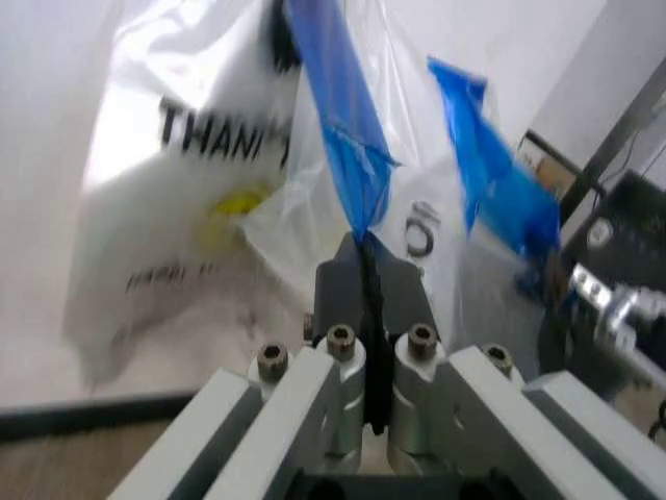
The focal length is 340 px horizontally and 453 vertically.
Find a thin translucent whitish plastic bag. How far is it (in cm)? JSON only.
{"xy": [190, 146], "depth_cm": 30.1}
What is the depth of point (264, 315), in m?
0.48
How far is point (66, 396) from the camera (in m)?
0.47
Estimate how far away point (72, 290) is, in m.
0.30
